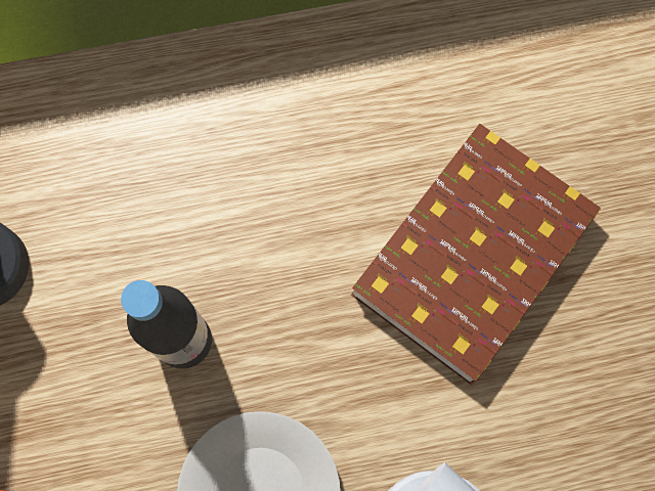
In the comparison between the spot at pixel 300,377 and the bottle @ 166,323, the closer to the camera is the bottle @ 166,323.
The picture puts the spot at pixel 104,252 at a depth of 94.4 cm.
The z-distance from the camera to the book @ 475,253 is 91.0 cm.
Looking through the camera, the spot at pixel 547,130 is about 98.3 cm away.
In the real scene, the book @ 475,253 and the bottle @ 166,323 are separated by 33.7 cm, point to point.
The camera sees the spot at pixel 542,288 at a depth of 90.3 cm.
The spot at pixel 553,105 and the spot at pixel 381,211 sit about 23.2 cm from each other.
